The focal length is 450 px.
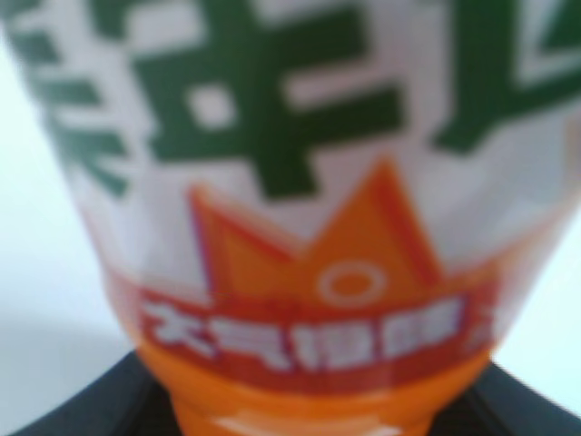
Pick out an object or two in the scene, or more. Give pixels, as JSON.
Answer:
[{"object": "blurred label", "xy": [300, 181]}]

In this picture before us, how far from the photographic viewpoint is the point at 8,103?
0.291 metres

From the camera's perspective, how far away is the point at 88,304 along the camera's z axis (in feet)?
0.654

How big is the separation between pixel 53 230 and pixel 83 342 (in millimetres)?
63

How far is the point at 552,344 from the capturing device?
0.190 m

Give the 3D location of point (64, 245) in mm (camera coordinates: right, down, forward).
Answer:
(-109, 20, 216)

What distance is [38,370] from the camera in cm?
17.9

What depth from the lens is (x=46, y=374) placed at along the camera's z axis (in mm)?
179

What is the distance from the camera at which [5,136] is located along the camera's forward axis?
26.9 cm

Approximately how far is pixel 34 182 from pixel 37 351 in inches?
3.94

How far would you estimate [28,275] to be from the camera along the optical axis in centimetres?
20.4

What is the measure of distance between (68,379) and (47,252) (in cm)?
6.2

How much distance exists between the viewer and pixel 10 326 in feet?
0.614

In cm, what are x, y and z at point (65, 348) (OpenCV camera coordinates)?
(-9.4, 6.1, 18.8)

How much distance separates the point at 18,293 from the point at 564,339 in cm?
23.6
